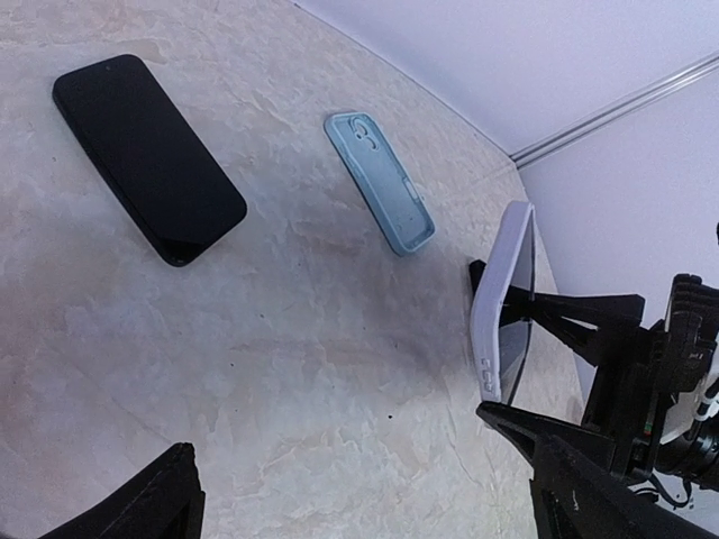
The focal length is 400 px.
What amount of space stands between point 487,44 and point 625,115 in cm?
44.1

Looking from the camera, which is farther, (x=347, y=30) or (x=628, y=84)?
(x=628, y=84)

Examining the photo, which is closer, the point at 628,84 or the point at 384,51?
the point at 384,51

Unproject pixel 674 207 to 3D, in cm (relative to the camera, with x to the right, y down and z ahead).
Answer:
(64.8, -13.0, 63.3)

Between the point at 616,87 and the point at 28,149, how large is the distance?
37.15 inches

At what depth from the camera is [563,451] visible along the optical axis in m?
0.08

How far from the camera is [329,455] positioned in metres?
0.24

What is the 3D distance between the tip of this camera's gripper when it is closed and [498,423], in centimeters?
13.0

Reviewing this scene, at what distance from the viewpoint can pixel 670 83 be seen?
24.58 inches

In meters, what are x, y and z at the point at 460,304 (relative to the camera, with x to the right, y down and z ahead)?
(0.108, 0.038, 0.424)

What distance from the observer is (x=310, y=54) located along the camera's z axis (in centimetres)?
38.7

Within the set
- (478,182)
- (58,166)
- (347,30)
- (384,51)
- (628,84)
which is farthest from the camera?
(628,84)

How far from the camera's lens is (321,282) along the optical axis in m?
0.29

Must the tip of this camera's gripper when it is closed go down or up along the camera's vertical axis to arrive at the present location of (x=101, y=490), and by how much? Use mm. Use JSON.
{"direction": "down", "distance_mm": 52}

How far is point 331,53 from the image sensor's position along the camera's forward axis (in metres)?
0.42

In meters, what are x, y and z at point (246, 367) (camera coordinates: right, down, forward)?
(-0.067, 0.057, 0.221)

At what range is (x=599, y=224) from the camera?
756mm

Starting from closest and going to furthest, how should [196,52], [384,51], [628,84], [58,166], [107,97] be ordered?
1. [58,166]
2. [107,97]
3. [196,52]
4. [384,51]
5. [628,84]

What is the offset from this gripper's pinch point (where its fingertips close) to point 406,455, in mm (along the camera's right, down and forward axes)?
(34, 94, 192)

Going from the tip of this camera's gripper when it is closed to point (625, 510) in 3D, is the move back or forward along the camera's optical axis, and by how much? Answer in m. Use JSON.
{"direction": "back", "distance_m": 0.041}

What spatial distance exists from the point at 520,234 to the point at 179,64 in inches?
10.56

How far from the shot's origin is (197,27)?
0.28 meters

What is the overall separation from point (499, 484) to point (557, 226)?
0.64 metres

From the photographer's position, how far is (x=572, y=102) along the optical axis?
2.326ft

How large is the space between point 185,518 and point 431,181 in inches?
17.91

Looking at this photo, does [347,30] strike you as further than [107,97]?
Yes

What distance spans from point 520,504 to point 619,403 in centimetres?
28.8
